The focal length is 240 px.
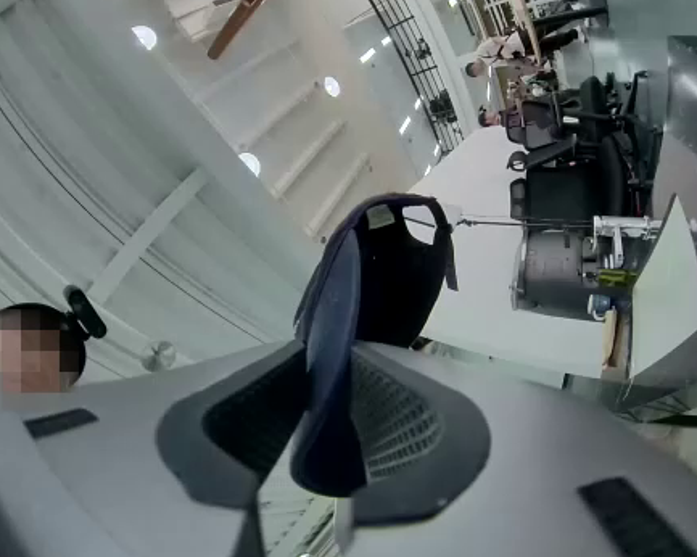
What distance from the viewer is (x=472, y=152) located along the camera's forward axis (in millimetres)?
3906

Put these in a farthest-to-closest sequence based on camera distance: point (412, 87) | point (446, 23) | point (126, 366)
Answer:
point (412, 87), point (446, 23), point (126, 366)

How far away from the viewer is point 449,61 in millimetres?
4343

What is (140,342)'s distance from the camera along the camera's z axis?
121.5 centimetres

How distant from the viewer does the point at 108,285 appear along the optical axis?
1018mm

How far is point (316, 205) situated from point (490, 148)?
4602mm

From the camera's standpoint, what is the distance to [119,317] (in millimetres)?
1221

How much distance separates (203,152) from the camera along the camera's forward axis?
119.8 centimetres

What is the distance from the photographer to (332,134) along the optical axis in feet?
21.02

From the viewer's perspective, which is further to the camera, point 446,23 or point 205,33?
point 446,23

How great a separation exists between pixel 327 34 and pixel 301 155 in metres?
3.57

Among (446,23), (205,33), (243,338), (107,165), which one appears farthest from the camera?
(446,23)

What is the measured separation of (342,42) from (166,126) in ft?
22.00

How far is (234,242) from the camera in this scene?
5.722 ft

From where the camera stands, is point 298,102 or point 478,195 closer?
point 478,195

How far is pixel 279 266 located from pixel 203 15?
5319 millimetres

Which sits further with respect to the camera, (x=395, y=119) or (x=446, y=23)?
(x=395, y=119)

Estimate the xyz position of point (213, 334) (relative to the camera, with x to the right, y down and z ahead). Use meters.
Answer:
(-1.040, 0.472, 1.760)

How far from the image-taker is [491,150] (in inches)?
142.53

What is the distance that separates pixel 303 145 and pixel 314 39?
3.15 metres

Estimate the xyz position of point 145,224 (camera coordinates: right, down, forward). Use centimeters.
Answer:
(-117.1, -26.4, 110.3)

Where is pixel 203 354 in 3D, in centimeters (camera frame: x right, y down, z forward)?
(-111.0, 64.6, 173.2)

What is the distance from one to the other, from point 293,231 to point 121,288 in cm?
129.8
